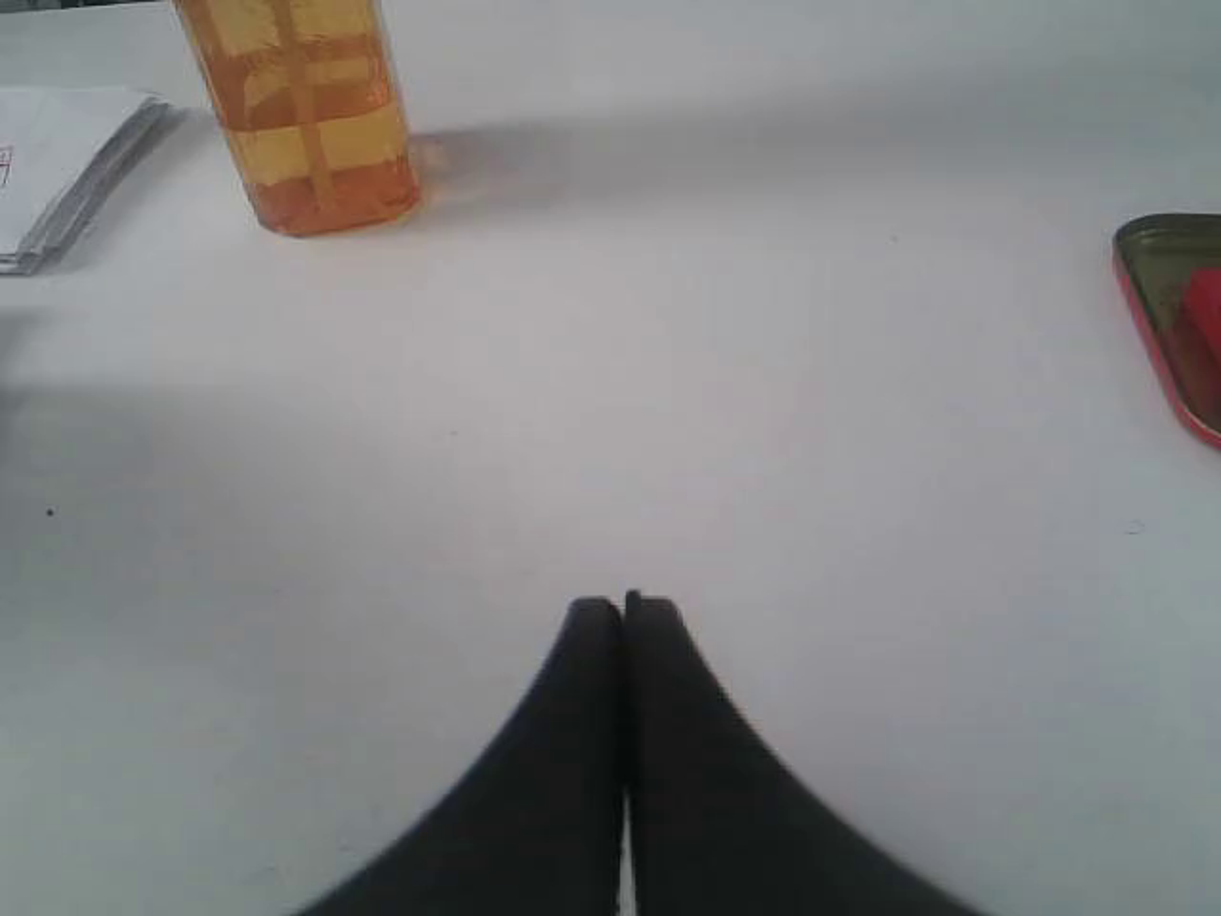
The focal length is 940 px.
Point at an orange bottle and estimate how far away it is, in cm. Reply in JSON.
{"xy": [306, 113], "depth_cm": 38.8}
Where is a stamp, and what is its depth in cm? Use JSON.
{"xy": [1202, 317], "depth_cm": 34.0}
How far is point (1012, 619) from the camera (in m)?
0.261
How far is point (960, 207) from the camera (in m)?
0.416
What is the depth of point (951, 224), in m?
0.407
